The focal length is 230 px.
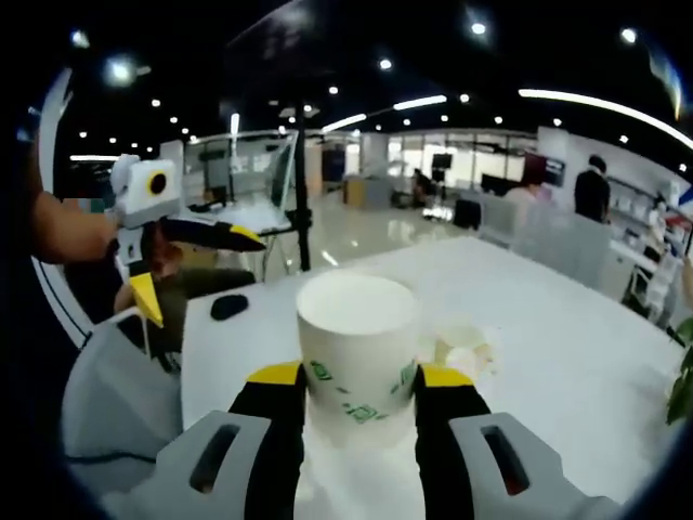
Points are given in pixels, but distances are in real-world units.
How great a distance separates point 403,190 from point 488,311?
5300 mm

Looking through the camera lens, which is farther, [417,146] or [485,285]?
[417,146]

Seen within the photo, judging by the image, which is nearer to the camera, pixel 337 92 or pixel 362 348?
pixel 362 348

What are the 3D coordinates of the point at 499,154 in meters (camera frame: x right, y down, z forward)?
(3.323, -2.557, 4.166)

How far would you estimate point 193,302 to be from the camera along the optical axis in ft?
1.582

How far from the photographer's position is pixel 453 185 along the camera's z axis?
4.931 m

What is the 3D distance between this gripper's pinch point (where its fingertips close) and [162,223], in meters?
0.263

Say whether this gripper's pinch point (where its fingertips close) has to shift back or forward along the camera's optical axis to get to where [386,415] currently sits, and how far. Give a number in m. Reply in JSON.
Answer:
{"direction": "back", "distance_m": 0.042}

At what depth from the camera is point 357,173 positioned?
545.1 centimetres

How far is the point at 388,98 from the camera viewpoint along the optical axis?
3.780 meters

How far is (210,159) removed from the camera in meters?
4.612

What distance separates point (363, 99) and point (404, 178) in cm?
218.2

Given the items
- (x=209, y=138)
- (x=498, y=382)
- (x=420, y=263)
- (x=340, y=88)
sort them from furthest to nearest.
(x=209, y=138) > (x=340, y=88) > (x=420, y=263) > (x=498, y=382)

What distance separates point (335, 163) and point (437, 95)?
3.115 m

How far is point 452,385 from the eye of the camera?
0.269 ft

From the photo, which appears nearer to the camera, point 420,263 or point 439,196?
point 420,263

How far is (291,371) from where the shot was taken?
92 millimetres

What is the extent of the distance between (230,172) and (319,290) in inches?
251.06

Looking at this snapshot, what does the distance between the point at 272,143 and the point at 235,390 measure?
635.7 centimetres

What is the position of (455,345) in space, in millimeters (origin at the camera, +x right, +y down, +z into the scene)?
(133, 110, 278)

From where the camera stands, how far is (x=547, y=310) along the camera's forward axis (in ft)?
1.500

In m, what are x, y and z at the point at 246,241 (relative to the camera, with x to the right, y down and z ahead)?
(-0.126, -0.026, 0.239)

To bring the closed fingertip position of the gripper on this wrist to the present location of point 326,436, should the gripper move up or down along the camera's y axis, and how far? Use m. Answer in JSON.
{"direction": "down", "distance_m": 0.034}

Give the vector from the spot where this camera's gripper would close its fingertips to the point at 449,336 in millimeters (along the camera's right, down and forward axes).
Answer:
(121, 49, 172)

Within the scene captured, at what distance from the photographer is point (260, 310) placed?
18.91 inches

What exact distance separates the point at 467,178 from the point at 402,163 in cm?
164.2

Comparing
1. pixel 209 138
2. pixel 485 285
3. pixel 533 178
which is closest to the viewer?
pixel 485 285
